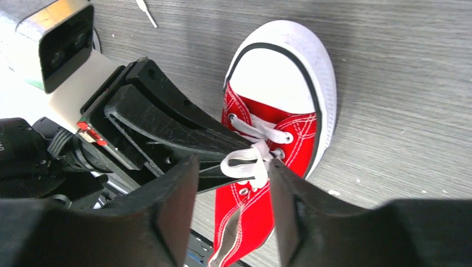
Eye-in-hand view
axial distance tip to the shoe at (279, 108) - 1.4 inches
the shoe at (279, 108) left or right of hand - right
